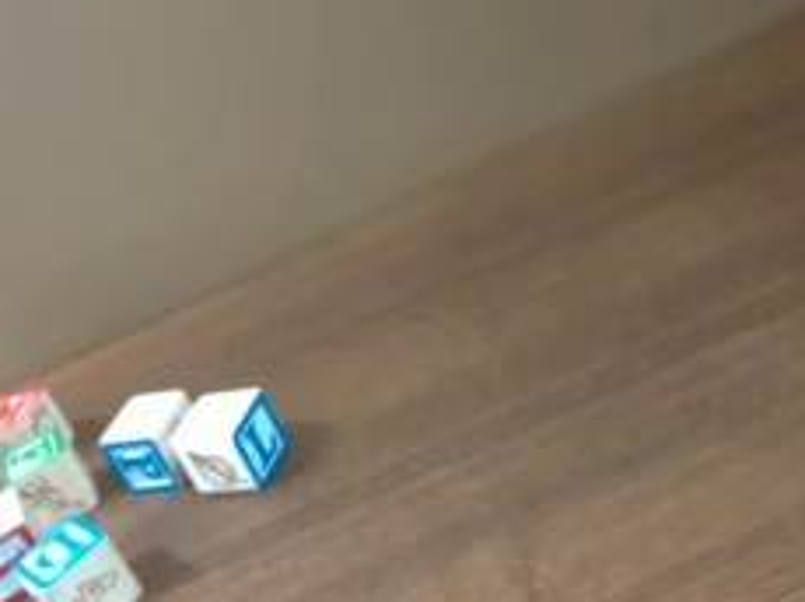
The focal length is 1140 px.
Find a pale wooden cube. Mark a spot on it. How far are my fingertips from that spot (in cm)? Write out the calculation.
Where the fingertips would meet: pixel (403, 595), depth ≈ 9.5 cm
Pale wooden cube: pixel (232, 442), depth ≈ 45.0 cm
Forward = object depth - fingertip depth = 45.0 - 9.5 = 35.5 cm
Right of the fingertips ≈ -6.8 cm
Down from the fingertips ≈ 7.0 cm
Distance = √(forward² + right² + down²) = √(35.5² + (-6.8)² + 7.0²) = 36.8 cm
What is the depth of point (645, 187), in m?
0.557
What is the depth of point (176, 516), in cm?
46.4
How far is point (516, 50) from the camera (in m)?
0.642
